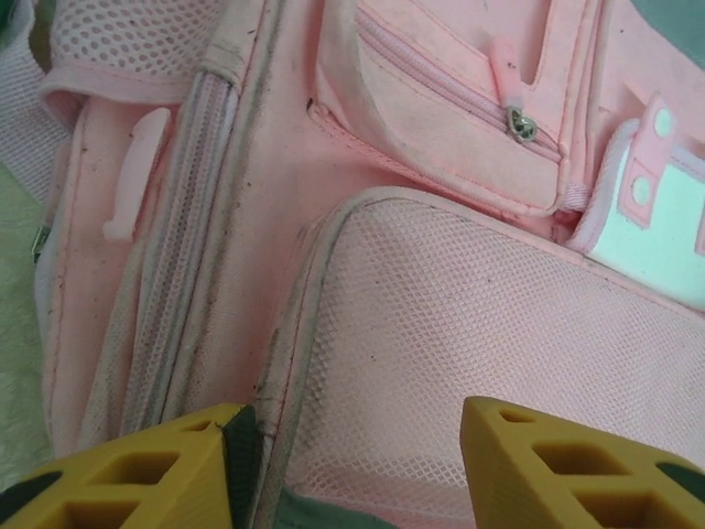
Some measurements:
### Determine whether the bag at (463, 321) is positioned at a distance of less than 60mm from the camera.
No

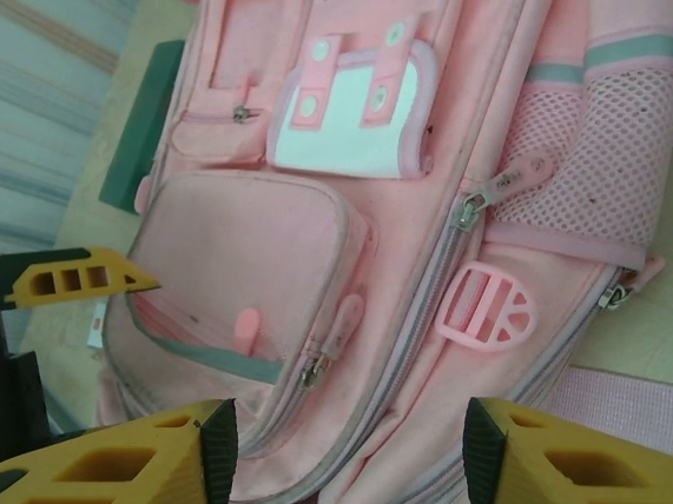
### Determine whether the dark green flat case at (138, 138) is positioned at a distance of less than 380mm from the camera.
No

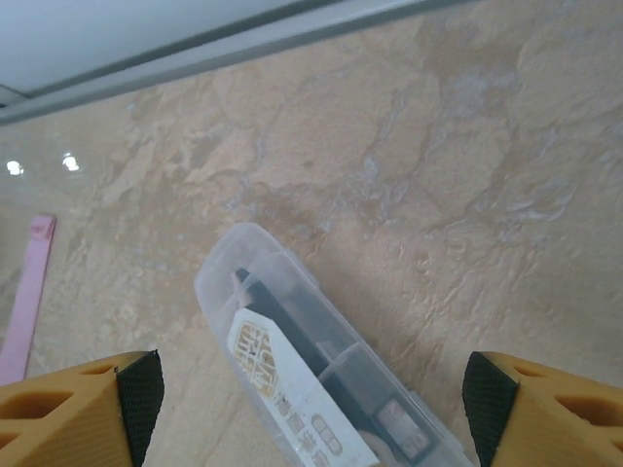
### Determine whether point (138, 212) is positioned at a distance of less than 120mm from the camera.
No

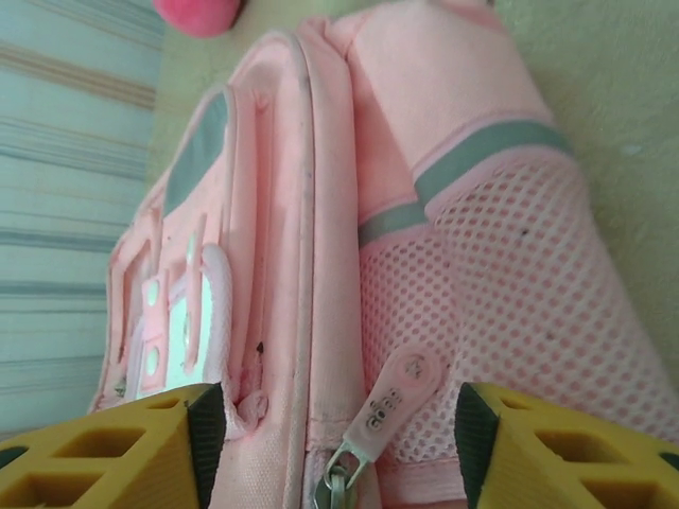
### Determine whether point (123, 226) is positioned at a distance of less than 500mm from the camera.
No

